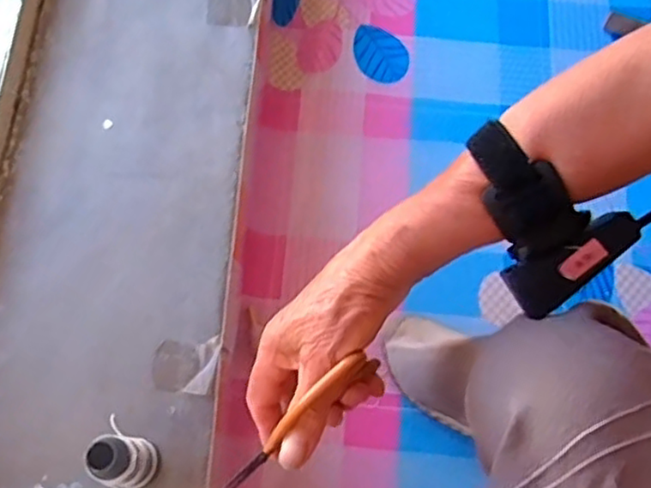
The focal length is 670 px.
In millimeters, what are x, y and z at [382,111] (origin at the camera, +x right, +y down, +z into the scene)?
(70, -162, 820)

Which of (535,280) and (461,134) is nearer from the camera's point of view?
(535,280)

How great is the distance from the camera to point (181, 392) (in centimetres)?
56.6

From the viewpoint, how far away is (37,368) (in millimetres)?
565

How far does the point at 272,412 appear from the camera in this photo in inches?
15.40

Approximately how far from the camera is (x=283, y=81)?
82.7 cm

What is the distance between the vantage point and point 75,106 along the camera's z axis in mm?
646

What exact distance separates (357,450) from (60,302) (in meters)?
0.335

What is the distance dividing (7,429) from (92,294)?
12.8 centimetres

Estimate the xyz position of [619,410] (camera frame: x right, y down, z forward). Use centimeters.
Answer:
(13.4, 7.6, 31.5)

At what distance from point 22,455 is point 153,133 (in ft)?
1.004

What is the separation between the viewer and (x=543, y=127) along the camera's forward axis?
31.6cm

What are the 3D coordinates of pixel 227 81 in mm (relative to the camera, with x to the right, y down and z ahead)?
(-96, -160, 653)

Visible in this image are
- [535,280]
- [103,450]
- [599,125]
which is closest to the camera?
[599,125]

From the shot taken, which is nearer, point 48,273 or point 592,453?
point 592,453

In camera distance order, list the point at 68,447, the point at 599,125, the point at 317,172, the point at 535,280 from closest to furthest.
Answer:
the point at 599,125 < the point at 535,280 < the point at 68,447 < the point at 317,172

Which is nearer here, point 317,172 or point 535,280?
point 535,280

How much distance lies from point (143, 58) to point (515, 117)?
450 mm

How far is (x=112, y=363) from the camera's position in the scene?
0.567 metres

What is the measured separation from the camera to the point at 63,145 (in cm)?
63.1

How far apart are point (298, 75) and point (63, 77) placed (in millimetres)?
291

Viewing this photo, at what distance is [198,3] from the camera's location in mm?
686

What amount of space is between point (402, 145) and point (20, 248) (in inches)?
17.62
